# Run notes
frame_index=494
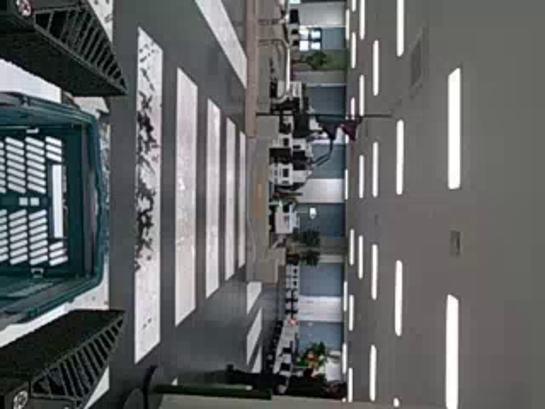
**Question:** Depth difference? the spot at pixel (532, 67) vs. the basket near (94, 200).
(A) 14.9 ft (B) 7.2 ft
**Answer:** (B) 7.2 ft

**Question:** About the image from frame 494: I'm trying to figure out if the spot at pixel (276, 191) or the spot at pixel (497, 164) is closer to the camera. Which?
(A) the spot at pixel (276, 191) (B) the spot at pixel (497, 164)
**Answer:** (B) the spot at pixel (497, 164)

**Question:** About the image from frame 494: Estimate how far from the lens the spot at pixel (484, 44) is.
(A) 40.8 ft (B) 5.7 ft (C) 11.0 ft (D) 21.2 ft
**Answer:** (C) 11.0 ft

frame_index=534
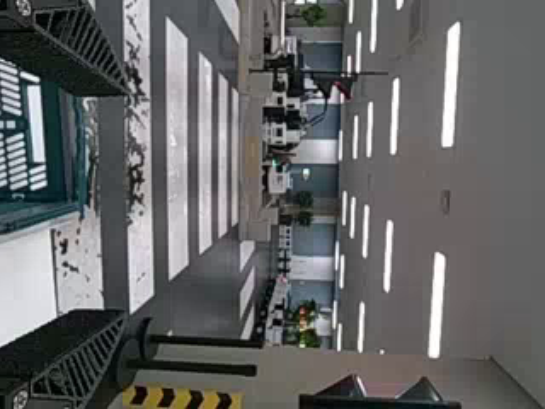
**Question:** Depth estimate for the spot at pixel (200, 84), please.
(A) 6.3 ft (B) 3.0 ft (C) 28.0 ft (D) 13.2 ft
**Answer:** (D) 13.2 ft

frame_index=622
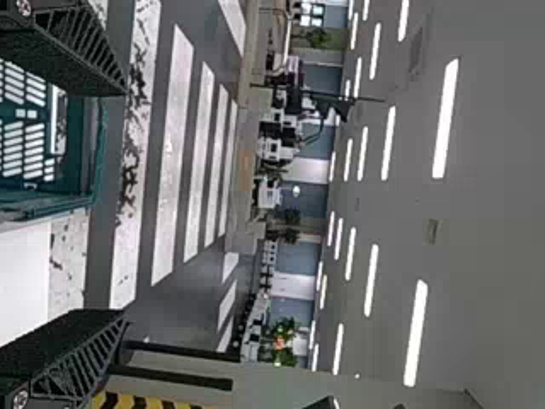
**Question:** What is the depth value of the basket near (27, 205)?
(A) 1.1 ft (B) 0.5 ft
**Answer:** (A) 1.1 ft

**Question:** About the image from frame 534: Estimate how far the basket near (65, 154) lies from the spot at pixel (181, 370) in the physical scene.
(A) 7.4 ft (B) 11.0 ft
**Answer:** (A) 7.4 ft

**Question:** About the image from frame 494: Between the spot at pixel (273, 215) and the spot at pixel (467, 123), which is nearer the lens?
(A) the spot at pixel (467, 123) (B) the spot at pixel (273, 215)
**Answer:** (A) the spot at pixel (467, 123)

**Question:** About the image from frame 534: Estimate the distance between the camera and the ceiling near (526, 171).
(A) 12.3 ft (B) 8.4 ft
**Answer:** (B) 8.4 ft

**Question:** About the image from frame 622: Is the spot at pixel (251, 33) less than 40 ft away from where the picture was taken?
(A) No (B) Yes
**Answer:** (B) Yes

